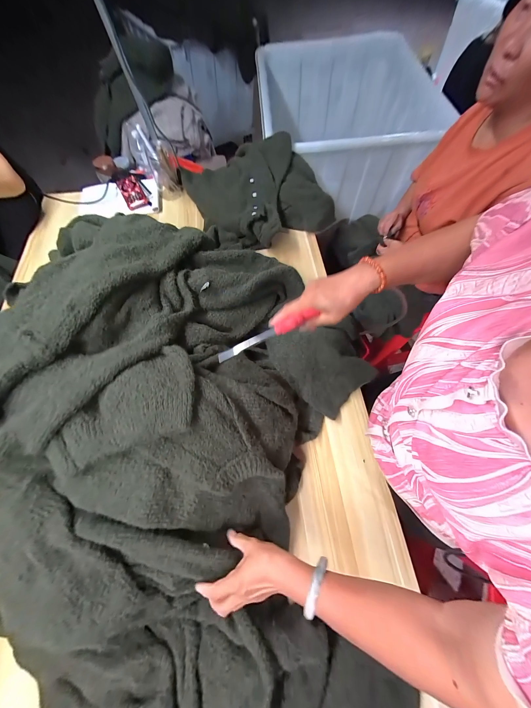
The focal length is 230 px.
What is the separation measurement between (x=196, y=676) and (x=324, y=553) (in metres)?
0.25

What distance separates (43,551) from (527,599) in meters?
0.53

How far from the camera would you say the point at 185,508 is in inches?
14.64

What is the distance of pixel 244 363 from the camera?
0.50 meters

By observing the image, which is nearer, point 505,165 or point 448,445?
point 448,445

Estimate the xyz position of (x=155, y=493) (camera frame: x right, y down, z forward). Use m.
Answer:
(-0.165, 0.211, 0.354)

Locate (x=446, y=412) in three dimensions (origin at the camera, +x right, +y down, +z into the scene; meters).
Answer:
(0.187, 0.061, 0.237)

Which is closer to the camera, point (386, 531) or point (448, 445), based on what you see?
point (448, 445)

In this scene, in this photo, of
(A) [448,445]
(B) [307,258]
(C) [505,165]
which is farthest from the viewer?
(B) [307,258]

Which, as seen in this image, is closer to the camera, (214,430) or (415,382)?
(415,382)

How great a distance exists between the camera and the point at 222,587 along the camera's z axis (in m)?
0.35

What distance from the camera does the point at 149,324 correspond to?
0.43m

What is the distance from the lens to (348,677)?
358mm

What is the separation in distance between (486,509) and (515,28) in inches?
30.66

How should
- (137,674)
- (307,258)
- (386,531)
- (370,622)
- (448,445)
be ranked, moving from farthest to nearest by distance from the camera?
1. (307,258)
2. (386,531)
3. (137,674)
4. (370,622)
5. (448,445)

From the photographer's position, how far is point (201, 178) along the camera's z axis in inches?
32.38

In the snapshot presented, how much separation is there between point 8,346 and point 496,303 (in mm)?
610

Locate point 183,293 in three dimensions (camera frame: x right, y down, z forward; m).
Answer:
(-0.167, -0.123, 0.487)

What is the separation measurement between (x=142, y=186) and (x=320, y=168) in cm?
68.7

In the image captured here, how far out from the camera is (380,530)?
0.46 m

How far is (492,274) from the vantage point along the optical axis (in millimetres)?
223

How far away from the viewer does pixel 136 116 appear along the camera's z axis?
97.1cm

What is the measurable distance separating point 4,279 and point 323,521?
3.941 ft
